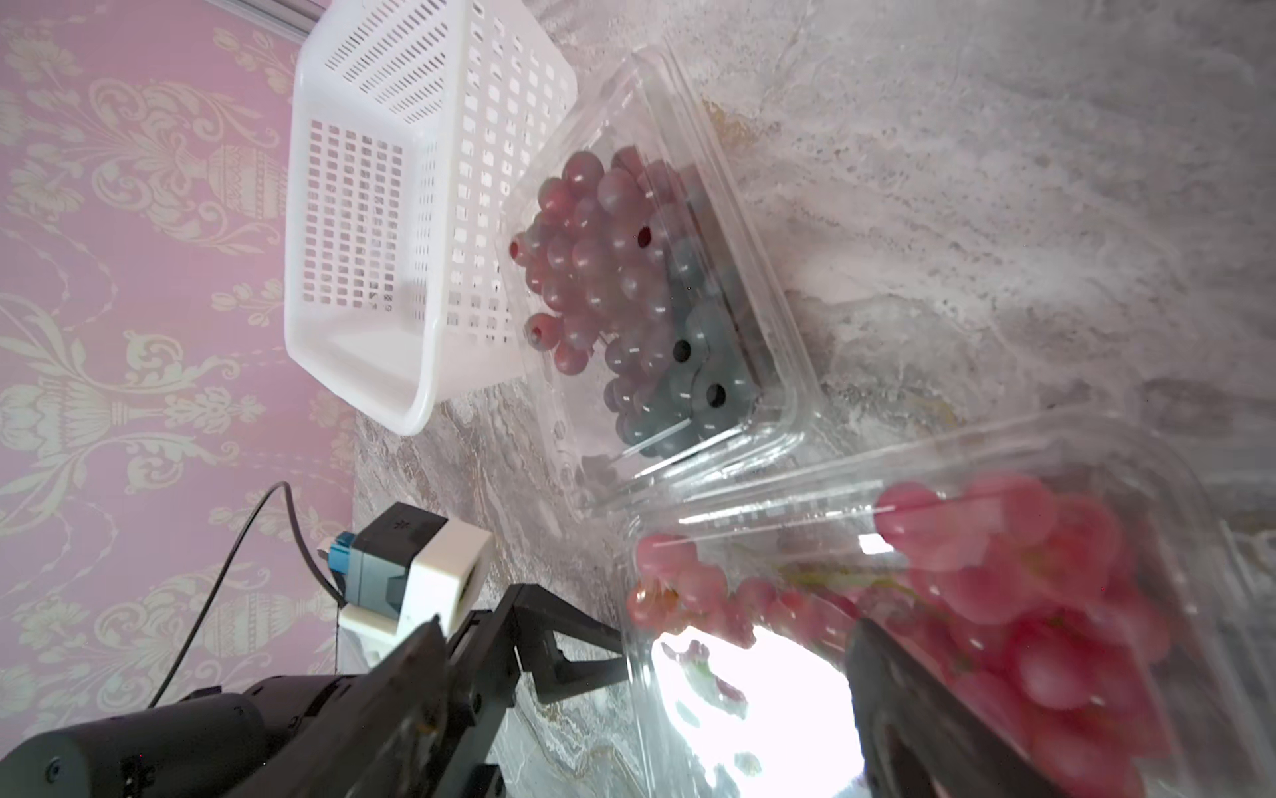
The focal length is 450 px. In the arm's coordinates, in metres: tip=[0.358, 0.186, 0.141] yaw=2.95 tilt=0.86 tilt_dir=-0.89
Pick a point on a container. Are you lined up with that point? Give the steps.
Container: pixel (648, 334)
Spot straight below the gripper: (844, 531)
Gap right in the image ≈ -0.053 m
Gap up in the image ≈ 0.076 m
Image right, in the arm's axes = (cos(yaw), sin(yaw)) = (cos(2.95), sin(2.95)) = (-0.982, 0.190)
Image up, in the arm's axes = (-sin(yaw), cos(yaw)) = (-0.190, -0.982)
Move = gap right * image right + gap up * image up = -0.053 * (-0.982, 0.190) + 0.076 * (-0.190, -0.982) = (0.038, -0.085) m
Goal = tip + move = (0.358, 0.186) + (0.038, -0.085) = (0.396, 0.101) m
Distance to move = sqrt(0.038^2 + (-0.085)^2) = 0.093 m
Lined up (within 0.02 m)? 0.093 >= 0.02, so no
